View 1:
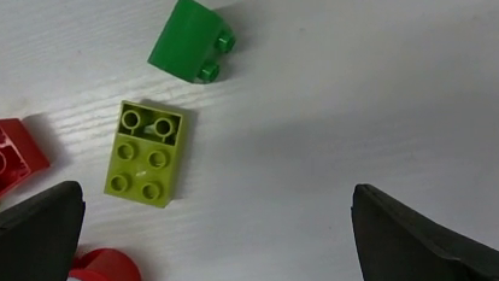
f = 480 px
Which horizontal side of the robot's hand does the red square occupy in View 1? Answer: Left
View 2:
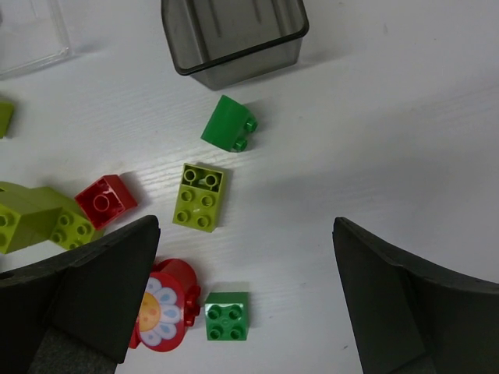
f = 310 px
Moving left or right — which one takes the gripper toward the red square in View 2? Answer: Left
